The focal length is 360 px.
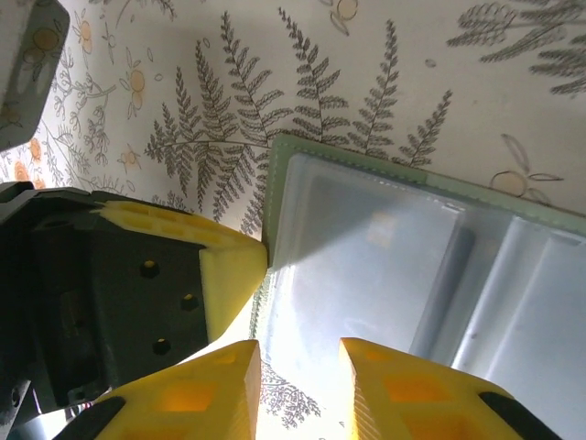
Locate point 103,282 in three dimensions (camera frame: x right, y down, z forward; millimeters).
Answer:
(-56, 18, 103)

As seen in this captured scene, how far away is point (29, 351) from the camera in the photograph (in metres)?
0.103

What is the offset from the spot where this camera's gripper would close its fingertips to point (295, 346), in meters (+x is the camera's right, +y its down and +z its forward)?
(-0.001, 0.021, 0.067)

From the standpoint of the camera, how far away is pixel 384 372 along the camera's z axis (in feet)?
0.233

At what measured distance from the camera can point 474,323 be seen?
102mm

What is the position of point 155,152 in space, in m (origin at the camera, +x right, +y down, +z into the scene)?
(-0.076, -0.036, 0.193)

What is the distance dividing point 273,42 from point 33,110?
85 millimetres

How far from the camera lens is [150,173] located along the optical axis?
200 millimetres

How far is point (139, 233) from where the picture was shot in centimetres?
10.8

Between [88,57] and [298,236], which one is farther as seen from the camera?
[88,57]

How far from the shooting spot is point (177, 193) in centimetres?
18.9

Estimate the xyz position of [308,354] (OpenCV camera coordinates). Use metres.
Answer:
(0.005, 0.059, 0.156)

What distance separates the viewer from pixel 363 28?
0.112 metres

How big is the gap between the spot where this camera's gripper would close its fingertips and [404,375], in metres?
0.031

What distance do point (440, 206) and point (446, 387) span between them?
0.054 meters

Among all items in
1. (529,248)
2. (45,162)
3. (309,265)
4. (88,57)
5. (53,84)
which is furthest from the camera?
(45,162)

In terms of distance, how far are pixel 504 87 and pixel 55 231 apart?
12.8 cm

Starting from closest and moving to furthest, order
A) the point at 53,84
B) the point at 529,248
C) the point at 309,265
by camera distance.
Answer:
the point at 529,248, the point at 309,265, the point at 53,84

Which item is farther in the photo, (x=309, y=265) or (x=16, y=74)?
(x=309, y=265)

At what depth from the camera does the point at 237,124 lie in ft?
0.500

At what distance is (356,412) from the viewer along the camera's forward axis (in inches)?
2.81

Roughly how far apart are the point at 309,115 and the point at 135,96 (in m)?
0.116

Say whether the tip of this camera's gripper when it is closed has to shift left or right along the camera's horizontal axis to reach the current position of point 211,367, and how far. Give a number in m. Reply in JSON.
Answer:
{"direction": "left", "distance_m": 0.019}

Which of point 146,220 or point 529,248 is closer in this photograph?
point 529,248

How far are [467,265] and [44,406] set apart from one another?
0.135m

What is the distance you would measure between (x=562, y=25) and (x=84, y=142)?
25.8cm

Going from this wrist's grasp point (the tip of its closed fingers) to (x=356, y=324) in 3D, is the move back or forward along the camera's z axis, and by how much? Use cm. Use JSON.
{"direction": "forward", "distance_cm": 4.0}
